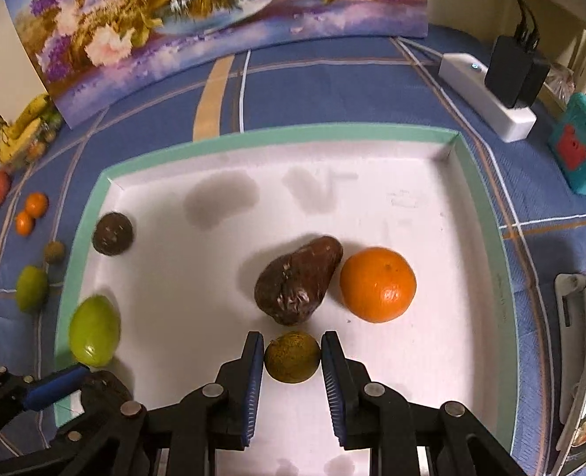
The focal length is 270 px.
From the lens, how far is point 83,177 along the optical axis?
243mm

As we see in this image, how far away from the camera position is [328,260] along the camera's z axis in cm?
13.7

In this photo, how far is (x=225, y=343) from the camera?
0.473 ft

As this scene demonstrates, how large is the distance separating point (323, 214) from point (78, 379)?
19.8 cm

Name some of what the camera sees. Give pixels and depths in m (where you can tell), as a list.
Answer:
- orange [377, 283]: 0.116 m
- dark avocado [297, 280]: 0.123 m
- small brown-green kiwi [291, 356]: 0.109 m
- flower painting [211, 25]
- power strip [490, 99]: 0.177 m

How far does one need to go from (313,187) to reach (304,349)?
4.30 inches

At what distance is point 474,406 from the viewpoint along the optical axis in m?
0.106

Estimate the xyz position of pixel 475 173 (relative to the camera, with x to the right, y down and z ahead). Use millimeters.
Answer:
(116, -44, 140)

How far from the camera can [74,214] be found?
221mm

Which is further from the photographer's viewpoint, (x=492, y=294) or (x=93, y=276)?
(x=93, y=276)

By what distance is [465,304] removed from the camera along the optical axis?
0.435 ft

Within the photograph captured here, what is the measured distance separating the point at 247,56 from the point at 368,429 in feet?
1.243

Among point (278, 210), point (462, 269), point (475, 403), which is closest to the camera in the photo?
point (475, 403)

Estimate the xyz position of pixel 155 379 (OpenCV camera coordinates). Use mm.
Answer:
(-89, 88, 139)

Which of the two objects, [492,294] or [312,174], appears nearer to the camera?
[492,294]

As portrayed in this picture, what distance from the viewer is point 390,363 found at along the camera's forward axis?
12.7cm

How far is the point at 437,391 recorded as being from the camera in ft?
0.377

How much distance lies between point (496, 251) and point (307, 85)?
21.4 centimetres
